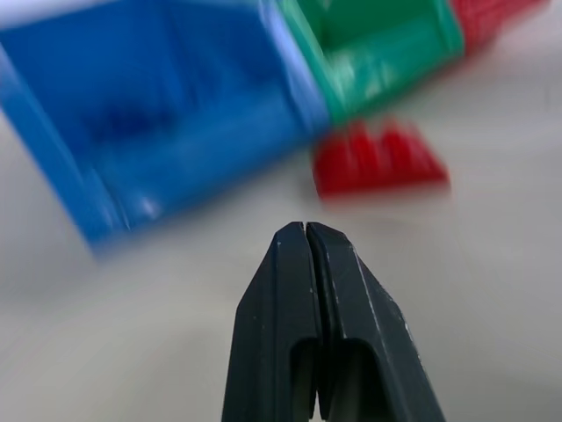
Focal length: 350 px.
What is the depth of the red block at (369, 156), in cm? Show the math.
Real size ~ 5.7 cm
Edges: (314, 163), (430, 149)
Size in pixels = sqrt((430 - 314)**2 + (163 - 149)**2) = 117 px
Depth = focal length * real size / size in pixels = 350 * 5.7 / 117 = 17.1 cm
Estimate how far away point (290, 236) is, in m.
0.080
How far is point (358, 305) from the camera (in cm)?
6.2
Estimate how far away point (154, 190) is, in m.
0.134
